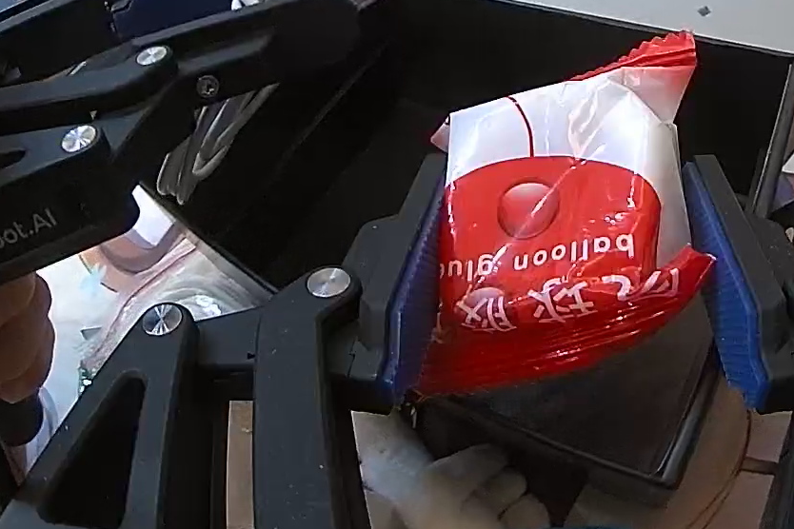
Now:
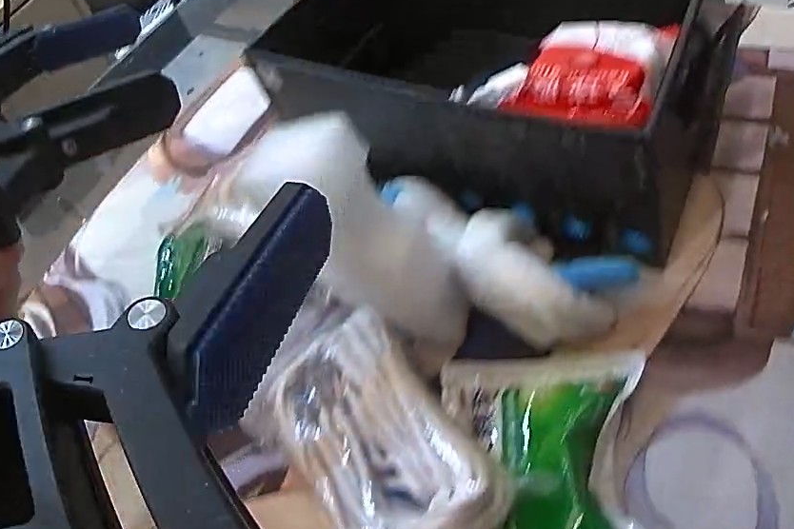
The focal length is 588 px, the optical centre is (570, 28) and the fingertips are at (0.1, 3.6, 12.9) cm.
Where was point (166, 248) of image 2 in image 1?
[85, 370]
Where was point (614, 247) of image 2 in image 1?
[603, 486]
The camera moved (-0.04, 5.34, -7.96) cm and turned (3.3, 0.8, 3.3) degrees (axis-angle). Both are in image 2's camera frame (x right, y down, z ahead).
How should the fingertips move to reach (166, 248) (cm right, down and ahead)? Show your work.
Match in image 1: (85, 370)
Lens distortion: too large to triangulate
Depth by eye: about 21.3 cm
Right of the camera: about -19.1 cm
Down from the camera: about 10.4 cm
Offset = (right, down, depth) - fingertips = (-19.1, 10.4, 21.3) - (0.1, 3.6, 12.9) = (-19.2, 6.8, 8.4) cm
Would closing now pinch that exact spot? no
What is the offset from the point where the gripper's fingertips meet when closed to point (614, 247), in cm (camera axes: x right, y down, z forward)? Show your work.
Match in image 1: (603, 486)
Lens distortion: too large to triangulate
Depth by eye: about 19.3 cm
Right of the camera: about 1.5 cm
Down from the camera: about 7.6 cm
Offset = (right, down, depth) - fingertips = (1.5, 7.6, 19.3) - (0.1, 3.6, 12.9) = (1.4, 4.0, 6.4) cm
Would closing now pinch that exact spot? no
